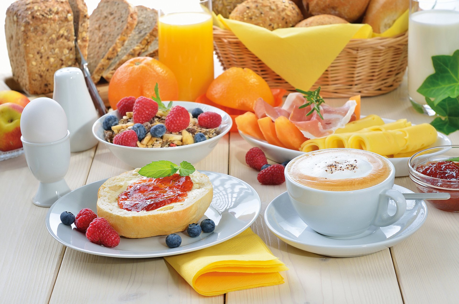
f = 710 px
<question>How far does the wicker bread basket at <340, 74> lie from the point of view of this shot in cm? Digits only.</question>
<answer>104.2</answer>
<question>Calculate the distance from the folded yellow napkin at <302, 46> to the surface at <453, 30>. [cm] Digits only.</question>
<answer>20.5</answer>
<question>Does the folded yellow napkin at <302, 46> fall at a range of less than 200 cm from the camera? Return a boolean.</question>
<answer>true</answer>
